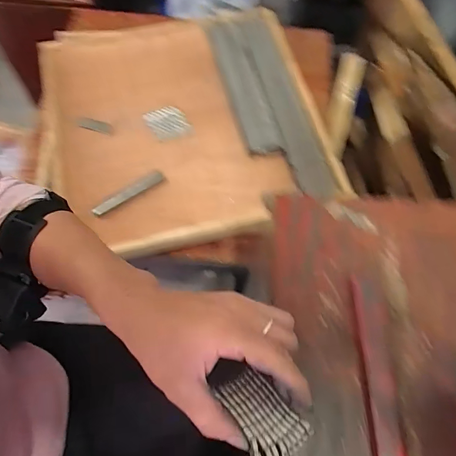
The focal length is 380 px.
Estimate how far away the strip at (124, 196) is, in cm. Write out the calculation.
Endpoints: (92, 213), (162, 173)
Real size ~ 11.3 cm
Size in the image = sqrt((162 - 92)**2 + (213 - 173)**2) = 81 px
Distance from the camera = focal length * real size / size in the image = 380 * 11.3 / 81 = 53.0 cm
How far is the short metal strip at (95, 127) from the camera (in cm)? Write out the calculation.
Endpoints: (78, 120), (113, 130)
Real size ~ 5.7 cm
Size in the image = sqrt((113 - 78)**2 + (130 - 120)**2) = 36 px
Distance from the camera = focal length * real size / size in the image = 380 * 5.7 / 36 = 60.2 cm
